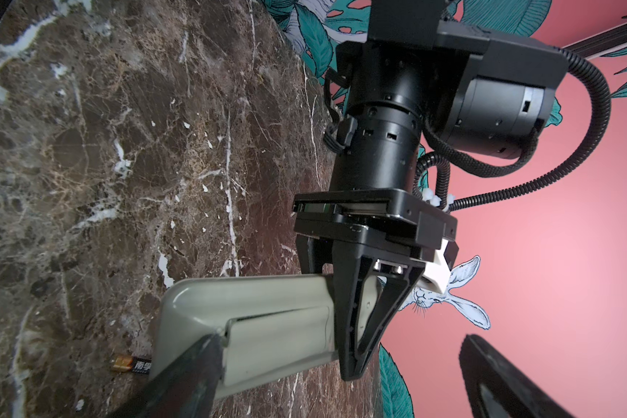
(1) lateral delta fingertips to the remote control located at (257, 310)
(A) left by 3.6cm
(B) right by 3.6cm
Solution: (A) left by 3.6cm
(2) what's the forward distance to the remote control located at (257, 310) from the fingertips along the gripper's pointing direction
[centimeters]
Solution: 2.0cm
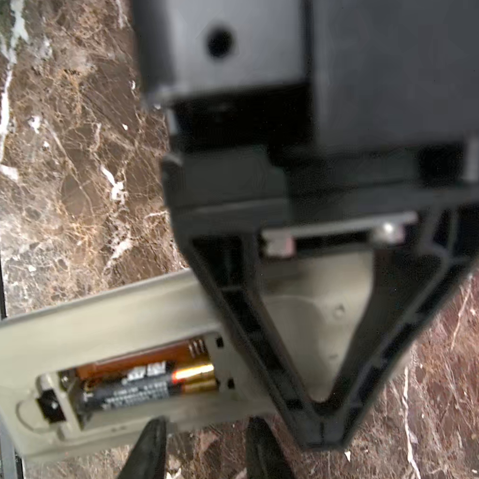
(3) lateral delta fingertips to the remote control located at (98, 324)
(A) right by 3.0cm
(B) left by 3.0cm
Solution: (B) left by 3.0cm
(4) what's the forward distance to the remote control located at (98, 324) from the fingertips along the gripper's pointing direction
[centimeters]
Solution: 1.3cm
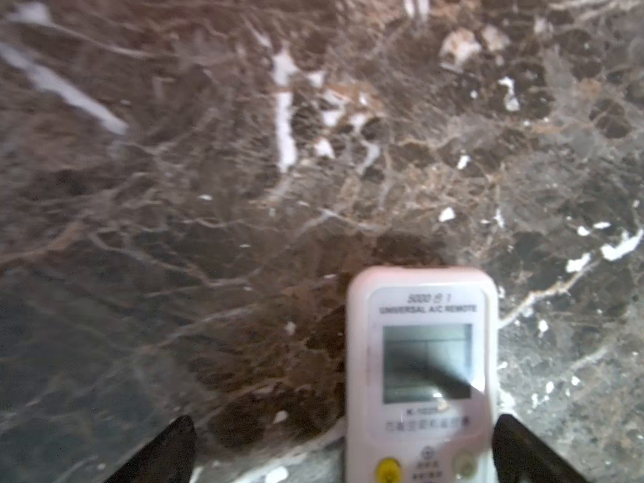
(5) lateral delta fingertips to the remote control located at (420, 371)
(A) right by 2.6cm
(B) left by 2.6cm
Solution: (A) right by 2.6cm
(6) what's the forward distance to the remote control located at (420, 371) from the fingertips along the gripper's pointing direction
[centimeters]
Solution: 0.9cm
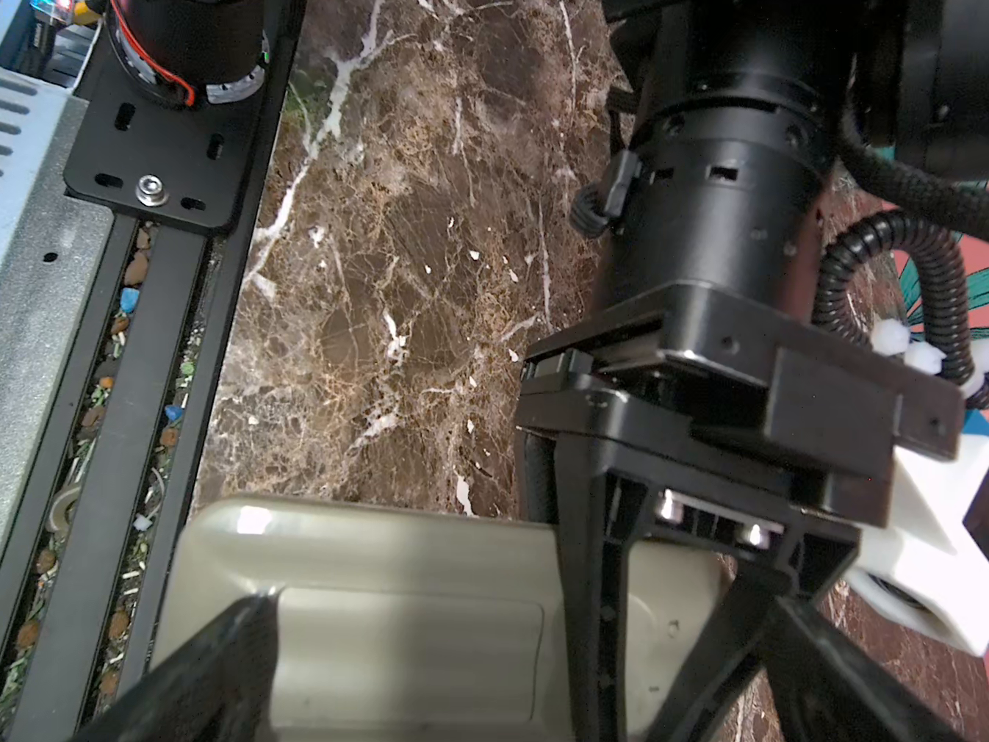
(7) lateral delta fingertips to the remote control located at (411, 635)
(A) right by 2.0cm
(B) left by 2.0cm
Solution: (B) left by 2.0cm
